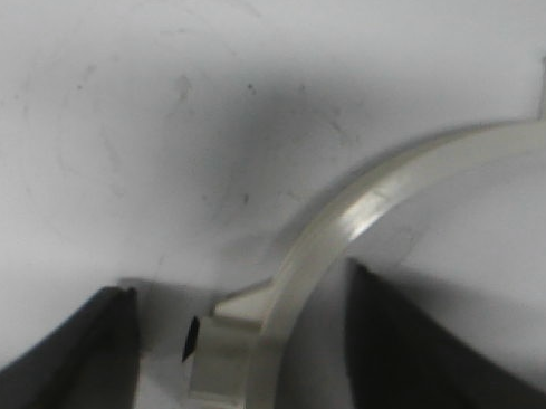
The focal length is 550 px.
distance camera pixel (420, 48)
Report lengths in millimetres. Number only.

124

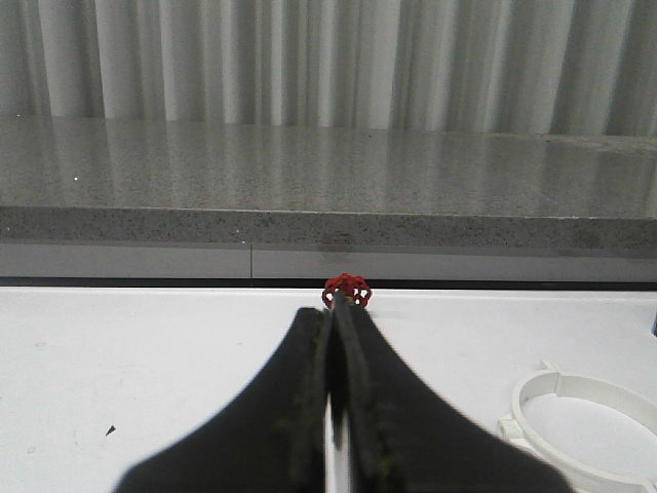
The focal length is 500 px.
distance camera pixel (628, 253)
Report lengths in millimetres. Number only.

611

